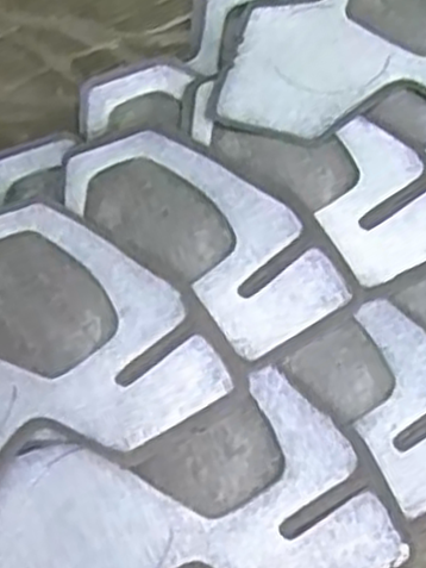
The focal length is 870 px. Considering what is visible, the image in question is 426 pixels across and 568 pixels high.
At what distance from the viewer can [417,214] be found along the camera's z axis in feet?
1.000

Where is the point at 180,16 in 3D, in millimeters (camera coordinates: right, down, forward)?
(-14, -113, 363)

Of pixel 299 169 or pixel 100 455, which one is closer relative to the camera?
pixel 100 455

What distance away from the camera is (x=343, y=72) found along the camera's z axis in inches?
12.94

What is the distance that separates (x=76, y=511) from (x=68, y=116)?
0.501 feet

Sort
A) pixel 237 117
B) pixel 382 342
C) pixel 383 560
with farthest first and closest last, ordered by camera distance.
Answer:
1. pixel 237 117
2. pixel 382 342
3. pixel 383 560

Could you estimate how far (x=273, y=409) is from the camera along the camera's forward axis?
280 mm

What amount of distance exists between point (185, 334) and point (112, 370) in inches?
1.03

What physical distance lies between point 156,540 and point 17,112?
0.579 ft

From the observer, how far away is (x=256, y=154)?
316mm

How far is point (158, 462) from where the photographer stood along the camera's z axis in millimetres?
274

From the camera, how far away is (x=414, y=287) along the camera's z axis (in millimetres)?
296

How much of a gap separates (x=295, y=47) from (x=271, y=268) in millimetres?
97

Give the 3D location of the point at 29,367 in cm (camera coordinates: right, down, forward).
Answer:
(-5.9, 2.7, 28.5)

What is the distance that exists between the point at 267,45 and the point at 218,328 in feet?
0.399

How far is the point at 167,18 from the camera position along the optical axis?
0.364 m

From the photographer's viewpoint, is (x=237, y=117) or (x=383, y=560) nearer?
(x=383, y=560)

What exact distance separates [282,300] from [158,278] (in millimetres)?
42

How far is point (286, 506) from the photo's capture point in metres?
0.269

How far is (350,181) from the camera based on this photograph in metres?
0.310

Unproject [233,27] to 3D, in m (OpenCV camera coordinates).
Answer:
(0.008, -0.103, 0.348)

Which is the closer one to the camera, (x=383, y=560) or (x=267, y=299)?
(x=383, y=560)

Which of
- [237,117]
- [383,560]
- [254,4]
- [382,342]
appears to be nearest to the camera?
[383,560]
